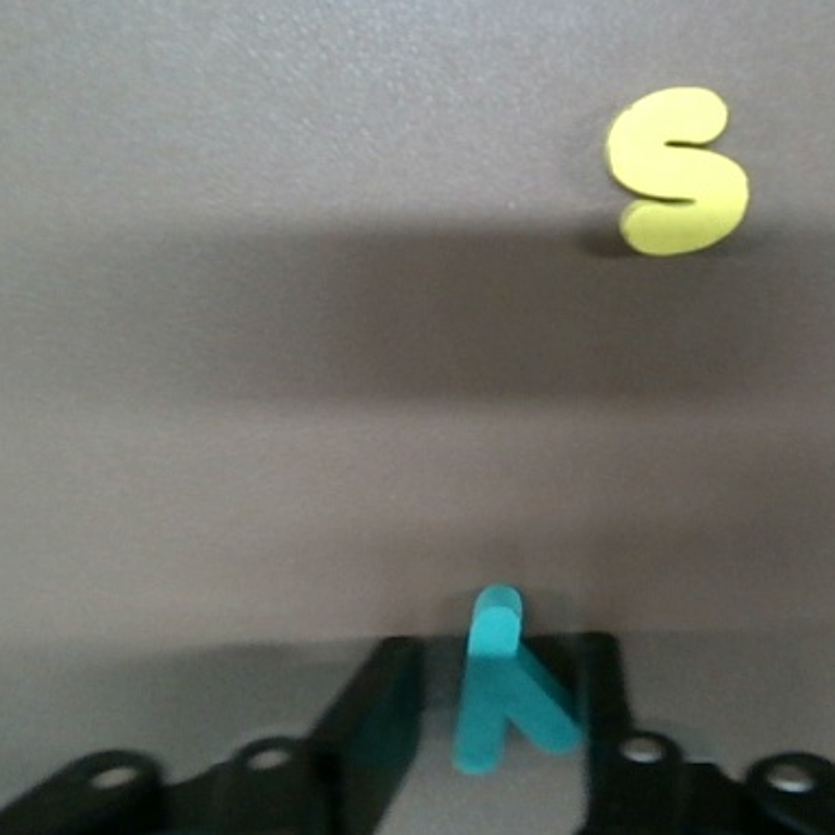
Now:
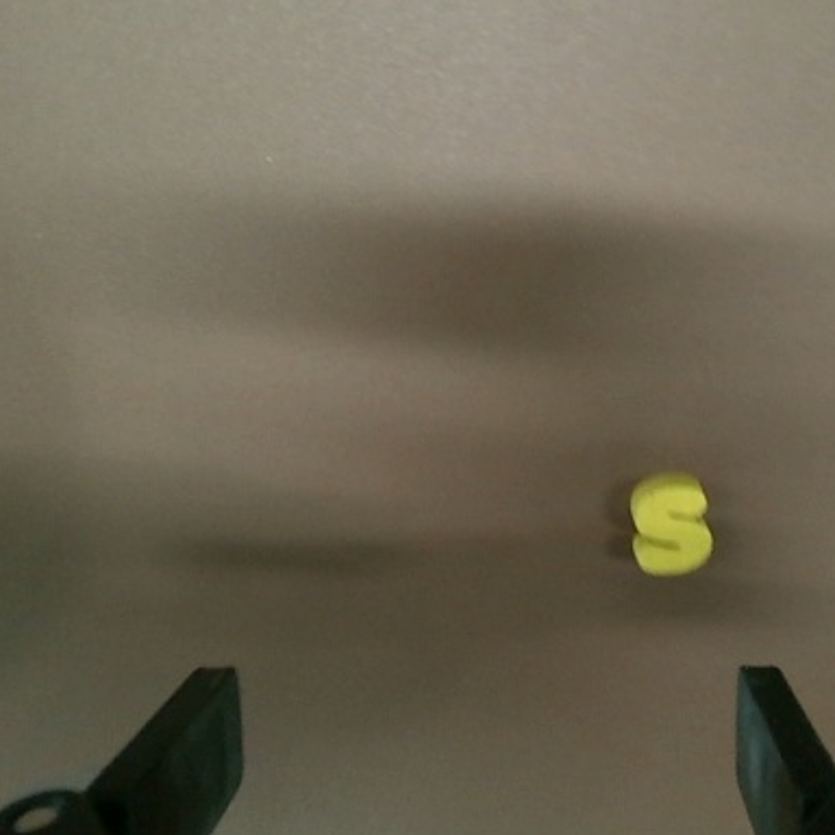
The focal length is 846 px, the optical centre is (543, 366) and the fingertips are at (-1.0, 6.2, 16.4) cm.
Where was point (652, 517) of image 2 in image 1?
[642, 156]
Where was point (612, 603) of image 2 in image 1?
[598, 335]
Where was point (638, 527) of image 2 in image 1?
[622, 181]
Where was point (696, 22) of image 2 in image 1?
out of view
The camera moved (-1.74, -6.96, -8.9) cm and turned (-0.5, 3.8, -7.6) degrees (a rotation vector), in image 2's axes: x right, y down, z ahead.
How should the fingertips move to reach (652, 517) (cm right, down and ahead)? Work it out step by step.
Match in image 1: (642, 156)
Lens distortion: small
Without the rotation = (642, 156) rotated by (0.5, -3.8, 7.6) degrees = (613, 161)
Shift in y = 161 - 517 = -356 px
Pixels from centre = 161 - 366 = -205 px
Depth = (focal length * move down - pixels from centre * move ahead) / shift = (846 * (-6.96) - (-205) * (-8.9)) / (-356) = (-5888.16 - 1824.5) / (-356) = -7712.66 / (-356) = 21.7 cm
Right of the camera = (x - centre x) * depth / focal length = (652 - 543) * 21.7 / 846 = 2.8 cm
Down from the camera = (y - centre y) * depth / focal length = (517 - 366) * 21.7 / 846 = 3.9 cm
From the fingertips = (right, down, depth) - fingertips = (2.8, 3.9, 21.7) - (-1.0, 6.2, 16.4) = (3.8, -2.3, 5.3) cm
Between the fingers? no
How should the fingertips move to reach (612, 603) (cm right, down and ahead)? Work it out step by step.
Match in image 1: (598, 335)
Lens distortion: small
Without the rotation = (598, 335) rotated by (0.5, -3.8, 7.6) degrees = (546, 332)
Shift in y = 332 - 603 = -271 px
Pixels from centre = 332 - 366 = -34 px
Depth = (focal length * move down - pixels from centre * move ahead) / shift = (846 * (-6.96) - (-34) * (-8.9)) / (-271) = (-5888.16 - 302.6) / (-271) = -6190.76 / (-271) = 22.8 cm
Right of the camera = (x - centre x) * depth / focal length = (612 - 543) * 22.8 / 846 = 1.9 cm
Down from the camera = (y - centre y) * depth / focal length = (603 - 366) * 22.8 / 846 = 6.4 cm
From the fingertips = (right, down, depth) - fingertips = (1.9, 6.4, 22.8) - (-1.0, 6.2, 16.4) = (2.9, 0.2, 6.4) cm
Between the fingers? no
